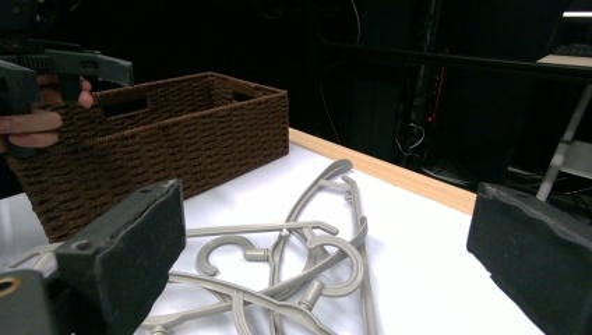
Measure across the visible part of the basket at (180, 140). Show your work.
Actual size: about 36.4 cm
Opposite edges: (21, 184), (287, 95)
Size in the image = sqrt((287 - 21)^2 + (184 - 95)^2) = 280 px
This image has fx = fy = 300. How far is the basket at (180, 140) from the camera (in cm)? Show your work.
Distance from the camera = focal length * actual size / size in the image = 300 * 36.4 / 280 = 39.0 cm
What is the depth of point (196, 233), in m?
0.357
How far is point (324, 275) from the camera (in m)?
0.311
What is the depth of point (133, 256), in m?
0.066
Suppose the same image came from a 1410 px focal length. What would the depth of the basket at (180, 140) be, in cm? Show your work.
Distance from the camera = focal length * actual size / size in the image = 1410 * 36.4 / 280 = 183.3 cm
